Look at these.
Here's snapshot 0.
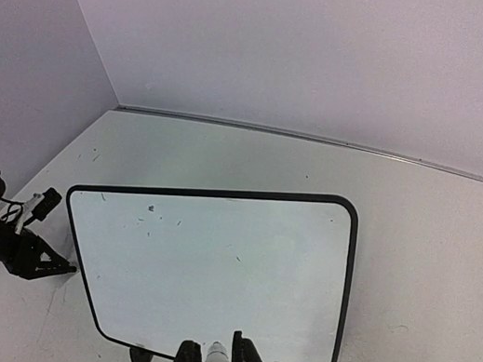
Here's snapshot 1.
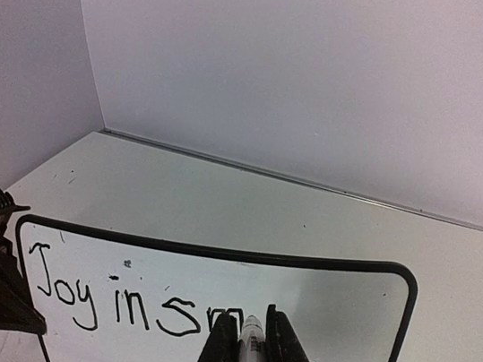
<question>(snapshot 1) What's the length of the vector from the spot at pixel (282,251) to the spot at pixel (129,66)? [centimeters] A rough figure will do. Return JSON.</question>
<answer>{"value_cm": 55}</answer>
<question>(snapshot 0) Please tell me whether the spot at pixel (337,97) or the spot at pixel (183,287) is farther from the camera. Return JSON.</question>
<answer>{"value": "spot at pixel (337,97)"}</answer>
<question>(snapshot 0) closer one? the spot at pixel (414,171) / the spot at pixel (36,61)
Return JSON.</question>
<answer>{"value": "spot at pixel (414,171)"}</answer>
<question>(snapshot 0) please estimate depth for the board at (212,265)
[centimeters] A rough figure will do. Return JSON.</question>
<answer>{"value_cm": 28}</answer>
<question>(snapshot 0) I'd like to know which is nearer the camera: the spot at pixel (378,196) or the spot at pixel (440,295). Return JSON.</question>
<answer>{"value": "spot at pixel (440,295)"}</answer>
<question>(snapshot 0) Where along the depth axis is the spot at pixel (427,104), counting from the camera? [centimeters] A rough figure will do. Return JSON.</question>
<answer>{"value_cm": 49}</answer>
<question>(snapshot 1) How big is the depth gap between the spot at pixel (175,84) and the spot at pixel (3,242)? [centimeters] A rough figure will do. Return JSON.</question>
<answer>{"value_cm": 39}</answer>
